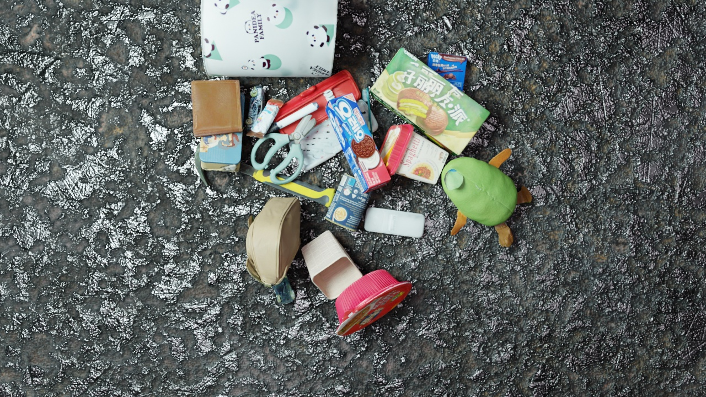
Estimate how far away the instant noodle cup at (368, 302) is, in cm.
109.5
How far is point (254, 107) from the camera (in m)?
1.103
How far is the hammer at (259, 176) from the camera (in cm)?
113.6
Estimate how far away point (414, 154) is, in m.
1.047
